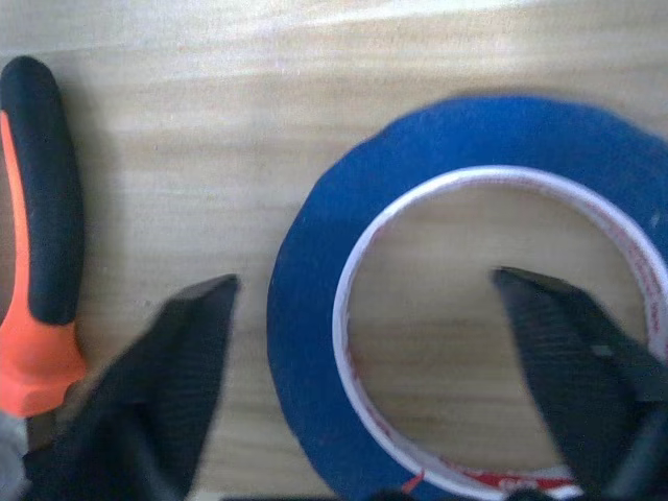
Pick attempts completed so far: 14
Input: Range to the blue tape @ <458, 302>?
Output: 4.4 in.
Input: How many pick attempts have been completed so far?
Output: 14 pick attempts have been completed so far.
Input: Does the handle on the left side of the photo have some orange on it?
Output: Yes, the handle on the left is partly orange.
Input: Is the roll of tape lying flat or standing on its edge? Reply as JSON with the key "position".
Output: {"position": "lying flat"}
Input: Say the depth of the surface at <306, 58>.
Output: 4.8 in.
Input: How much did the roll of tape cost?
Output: I can't tell from the photo what the roll of tape cost.
